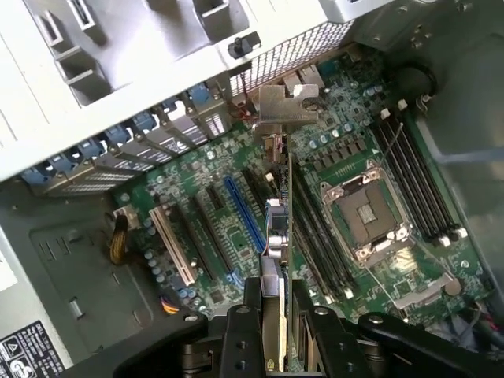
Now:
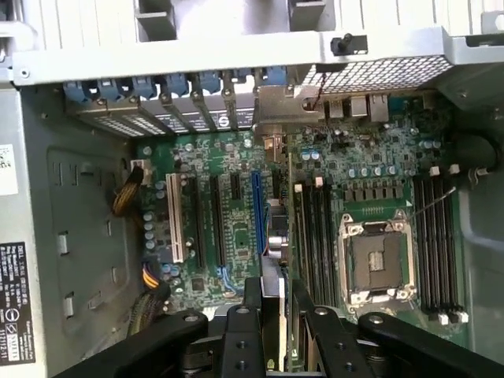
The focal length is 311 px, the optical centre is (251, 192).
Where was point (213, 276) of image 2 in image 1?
[227, 284]
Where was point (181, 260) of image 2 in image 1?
[192, 281]
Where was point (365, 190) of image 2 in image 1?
[331, 155]
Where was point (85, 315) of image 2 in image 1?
hidden
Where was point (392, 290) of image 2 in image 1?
[391, 234]
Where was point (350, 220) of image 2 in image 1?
[328, 186]
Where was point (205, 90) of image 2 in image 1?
[144, 130]
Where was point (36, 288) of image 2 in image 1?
[65, 354]
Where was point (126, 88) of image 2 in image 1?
[77, 155]
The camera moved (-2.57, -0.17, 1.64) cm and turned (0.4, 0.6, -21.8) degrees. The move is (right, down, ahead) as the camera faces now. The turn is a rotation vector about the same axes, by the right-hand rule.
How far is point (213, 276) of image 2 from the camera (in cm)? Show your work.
In image 1: (227, 284)
Lens distortion: small
Corrected for the turn = (227, 284) rotated by (-0.4, -0.6, 21.8) degrees = (191, 270)
Disparity in x = 191 - 213 = -22 px
Pixels from centre = 191 - 251 = -60 px
Depth = (focal length * move right - pixels from centre * move ahead) / disparity = (311 * (-2.57) - (-60) * 1.64) / (-22) = (-799.27 - (-98.4)) / (-22) = -700.87 / (-22) = 31.9 cm
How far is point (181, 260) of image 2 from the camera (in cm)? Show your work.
In image 1: (192, 281)
Lens distortion: small
Corrected for the turn = (192, 281) rotated by (-0.4, -0.6, 21.8) degrees = (159, 254)
Disparity in x = 159 - 181 = -22 px
Pixels from centre = 159 - 251 = -92 px
Depth = (focal length * move right - pixels from centre * move ahead) / disparity = (311 * (-2.57) - (-92) * 1.64) / (-22) = (-799.27 - (-150.88)) / (-22) = -648.39 / (-22) = 29.5 cm
